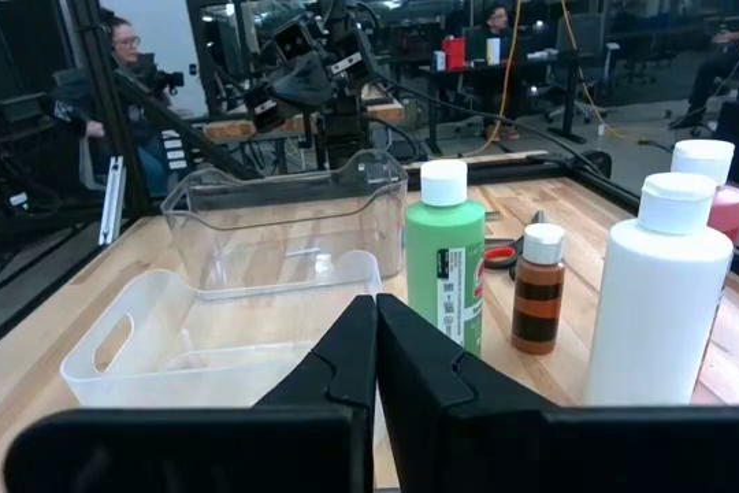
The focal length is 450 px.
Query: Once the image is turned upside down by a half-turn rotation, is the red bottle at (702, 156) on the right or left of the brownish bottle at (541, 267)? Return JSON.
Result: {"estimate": "left"}
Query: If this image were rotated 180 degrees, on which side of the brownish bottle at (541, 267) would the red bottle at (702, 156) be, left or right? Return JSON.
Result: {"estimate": "left"}
